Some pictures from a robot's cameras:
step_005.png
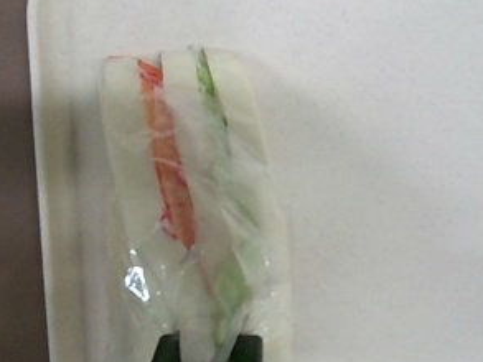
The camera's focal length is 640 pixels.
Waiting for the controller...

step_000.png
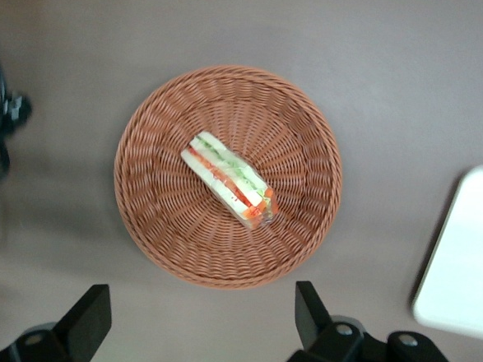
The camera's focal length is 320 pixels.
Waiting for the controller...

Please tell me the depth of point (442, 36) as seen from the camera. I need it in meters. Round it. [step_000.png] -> 0.44 metres
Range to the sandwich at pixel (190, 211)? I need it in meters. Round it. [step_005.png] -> 0.18 metres
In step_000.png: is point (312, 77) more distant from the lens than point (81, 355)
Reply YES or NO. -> YES
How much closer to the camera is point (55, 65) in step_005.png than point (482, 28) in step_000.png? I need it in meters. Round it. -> 0.21 metres
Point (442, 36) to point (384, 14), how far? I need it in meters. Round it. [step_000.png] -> 0.09 metres
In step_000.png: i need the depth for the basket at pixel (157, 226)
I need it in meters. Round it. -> 0.45 metres
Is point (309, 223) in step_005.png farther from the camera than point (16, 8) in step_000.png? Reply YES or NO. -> NO
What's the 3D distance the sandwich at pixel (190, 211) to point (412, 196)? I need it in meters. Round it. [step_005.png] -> 0.11 metres
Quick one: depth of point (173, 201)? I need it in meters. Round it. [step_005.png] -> 0.19 metres
